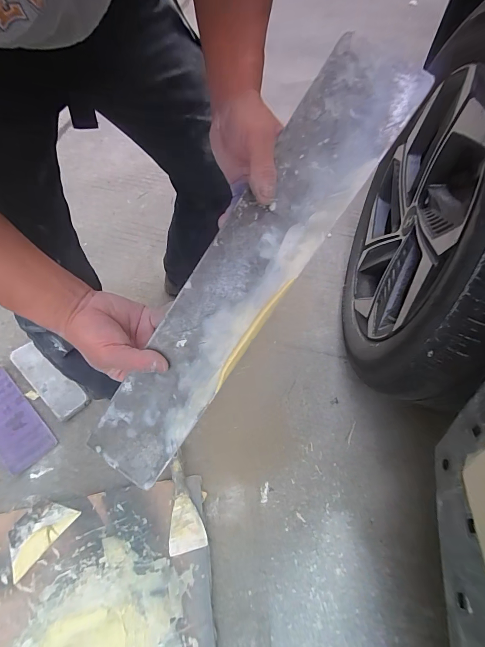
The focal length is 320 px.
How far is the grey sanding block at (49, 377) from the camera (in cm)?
79.7
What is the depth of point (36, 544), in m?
0.626
